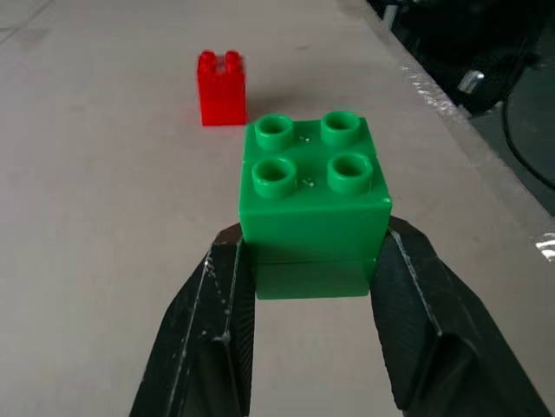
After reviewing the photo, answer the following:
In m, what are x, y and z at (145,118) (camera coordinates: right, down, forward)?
(-0.092, -0.063, 0.237)

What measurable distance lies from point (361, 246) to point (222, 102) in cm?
17.3

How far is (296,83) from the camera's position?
0.911 feet

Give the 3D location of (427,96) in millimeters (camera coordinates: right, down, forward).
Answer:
(121, -91, 274)

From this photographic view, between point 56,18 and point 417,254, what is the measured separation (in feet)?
1.474

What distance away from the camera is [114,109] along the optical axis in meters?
0.244

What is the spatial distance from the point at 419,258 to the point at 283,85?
0.234 meters

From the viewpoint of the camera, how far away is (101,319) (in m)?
0.135

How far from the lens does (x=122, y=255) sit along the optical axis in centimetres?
15.6

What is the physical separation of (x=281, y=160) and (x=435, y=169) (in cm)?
16.2

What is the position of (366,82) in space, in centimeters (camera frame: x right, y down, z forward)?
(7.4, -10.6, 28.6)

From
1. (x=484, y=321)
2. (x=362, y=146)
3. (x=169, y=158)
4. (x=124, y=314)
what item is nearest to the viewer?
(x=484, y=321)

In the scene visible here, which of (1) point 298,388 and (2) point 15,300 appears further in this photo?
(2) point 15,300

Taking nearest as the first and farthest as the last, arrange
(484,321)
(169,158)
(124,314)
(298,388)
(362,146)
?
(484,321), (362,146), (298,388), (124,314), (169,158)

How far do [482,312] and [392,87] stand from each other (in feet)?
0.848

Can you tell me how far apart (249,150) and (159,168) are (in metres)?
0.129

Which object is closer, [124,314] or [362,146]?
[362,146]

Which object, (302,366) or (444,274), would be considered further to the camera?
(302,366)

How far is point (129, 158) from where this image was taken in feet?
0.675

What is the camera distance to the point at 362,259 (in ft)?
0.274

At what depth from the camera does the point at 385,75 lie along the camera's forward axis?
0.298m

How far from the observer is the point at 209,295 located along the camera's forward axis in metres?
0.065

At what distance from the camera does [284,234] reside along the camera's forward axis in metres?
0.078
